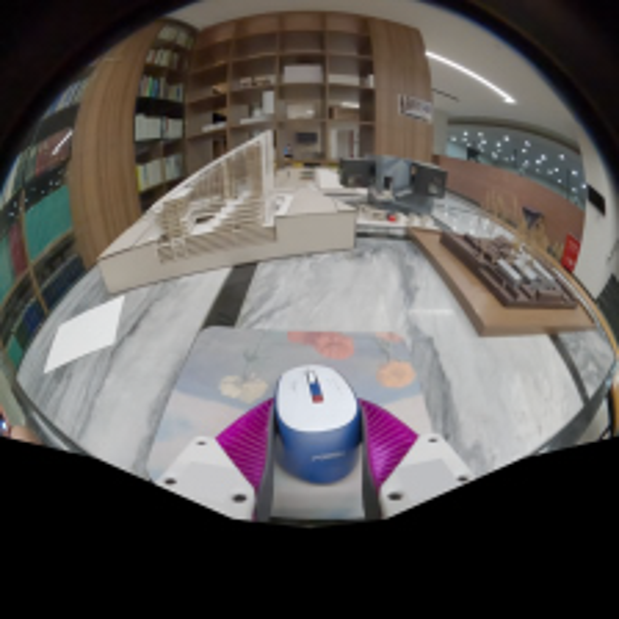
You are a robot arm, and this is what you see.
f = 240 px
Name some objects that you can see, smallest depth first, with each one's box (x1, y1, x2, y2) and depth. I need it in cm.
1. floral mouse pad: [146, 326, 431, 478], 24.0 cm
2. beige architectural model: [99, 133, 356, 293], 40.6 cm
3. black computer monitor: [340, 158, 376, 188], 65.9 cm

